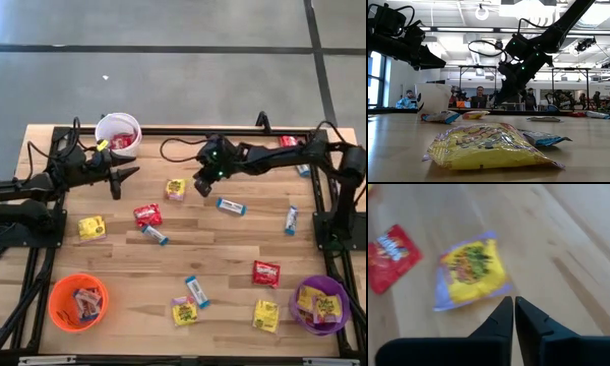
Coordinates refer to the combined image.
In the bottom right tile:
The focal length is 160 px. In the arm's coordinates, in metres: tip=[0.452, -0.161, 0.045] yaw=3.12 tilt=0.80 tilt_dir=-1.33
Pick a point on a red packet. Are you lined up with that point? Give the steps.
Red packet: pixel (385, 257)
Spot straight below the gripper: (524, 315)
Error right in the image ≈ -0.169 m
Error up in the image ≈ 0.074 m
Image right, in the arm's axes = (cos(yaw), sin(yaw)) = (cos(3.12), sin(3.12)) = (-1.000, 0.022)
Image up, in the arm's axes = (-sin(yaw), cos(yaw)) = (-0.022, -1.000)
Move = error right × image right + error up × image up = -0.169 × (-1.000, 0.022) + 0.074 × (-0.022, -1.000) = (0.167, -0.078) m
Target = tip + move = (0.452, -0.161) + (0.167, -0.078) = (0.619, -0.239) m
Length of the move = √(0.167² + (-0.078)²) = 0.184 m
Lined up (within 0.02 m)? 0.184 ≥ 0.02, so no
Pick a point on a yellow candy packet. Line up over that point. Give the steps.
Yellow candy packet: pixel (471, 270)
Spot straight below the gripper: (524, 315)
Error right in the image ≈ -0.046 m
Error up in the image ≈ 0.040 m
Image right, in the arm's axes = (cos(yaw), sin(yaw)) = (cos(3.12), sin(3.12)) = (-1.000, 0.022)
Image up, in the arm's axes = (-sin(yaw), cos(yaw)) = (-0.022, -1.000)
Move = error right × image right + error up × image up = -0.046 × (-1.000, 0.022) + 0.040 × (-0.022, -1.000) = (0.045, -0.041) m
Target = tip + move = (0.452, -0.161) + (0.045, -0.041) = (0.497, -0.202) m
Length of the move = √(0.045² + (-0.041)²) = 0.061 m
Lined up already (within 0.02 m)? 0.061 ≥ 0.02, so no
